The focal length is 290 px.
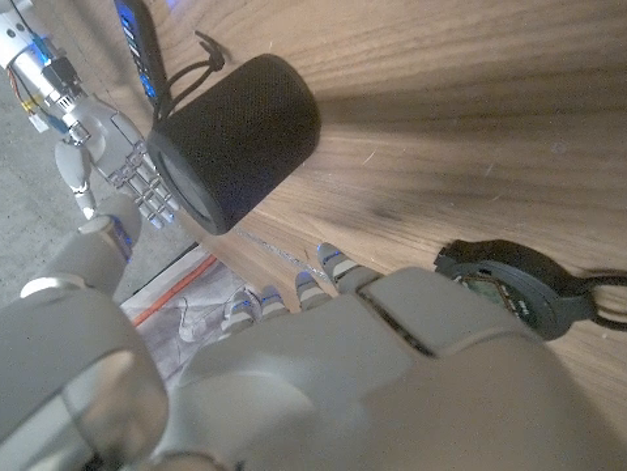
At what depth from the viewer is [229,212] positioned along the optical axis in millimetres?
187

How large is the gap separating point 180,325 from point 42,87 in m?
0.597

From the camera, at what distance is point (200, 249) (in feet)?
3.234

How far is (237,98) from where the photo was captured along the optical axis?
183mm

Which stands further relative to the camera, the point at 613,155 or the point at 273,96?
the point at 273,96

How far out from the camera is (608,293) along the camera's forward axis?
0.161 meters

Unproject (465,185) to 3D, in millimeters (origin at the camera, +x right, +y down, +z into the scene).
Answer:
(79, -25, 173)

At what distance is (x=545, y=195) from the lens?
0.152 m

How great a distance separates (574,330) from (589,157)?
102 mm

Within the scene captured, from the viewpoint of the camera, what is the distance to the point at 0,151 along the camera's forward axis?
630 millimetres

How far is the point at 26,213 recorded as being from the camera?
0.689 meters

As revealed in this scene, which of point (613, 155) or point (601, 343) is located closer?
point (613, 155)

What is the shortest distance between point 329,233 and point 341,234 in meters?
0.018

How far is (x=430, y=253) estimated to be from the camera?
0.225 m

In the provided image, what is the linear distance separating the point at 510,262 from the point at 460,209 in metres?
0.035

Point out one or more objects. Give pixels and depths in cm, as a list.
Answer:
- speaker (234, 138): 17.9 cm

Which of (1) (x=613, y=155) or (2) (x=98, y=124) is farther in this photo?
(2) (x=98, y=124)

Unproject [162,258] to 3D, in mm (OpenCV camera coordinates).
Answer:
(-535, 74, 959)
